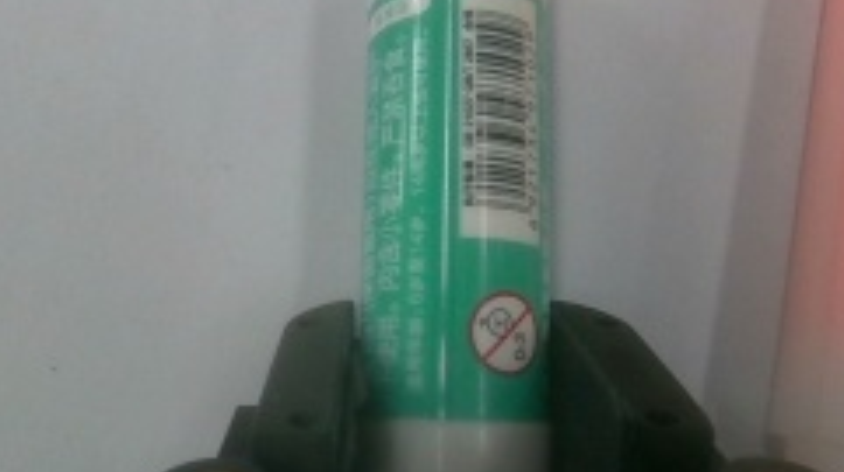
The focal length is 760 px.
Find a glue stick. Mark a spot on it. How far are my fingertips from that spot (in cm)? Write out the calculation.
Where the fingertips would meet: at (443, 369), depth ≈ 11.4 cm
Glue stick: at (457, 15), depth ≈ 8.9 cm
Forward = object depth - fingertip depth = 8.9 - 11.4 = -2.5 cm
Right of the fingertips ≈ 0.0 cm
Down from the fingertips ≈ -4.3 cm
Straight-line distance = √(forward² + right² + down²) = √((-2.5)² + 0.0² + (-4.3)²) = 5.0 cm
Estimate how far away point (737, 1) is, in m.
0.116
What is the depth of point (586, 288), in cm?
11.4
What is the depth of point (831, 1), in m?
0.103
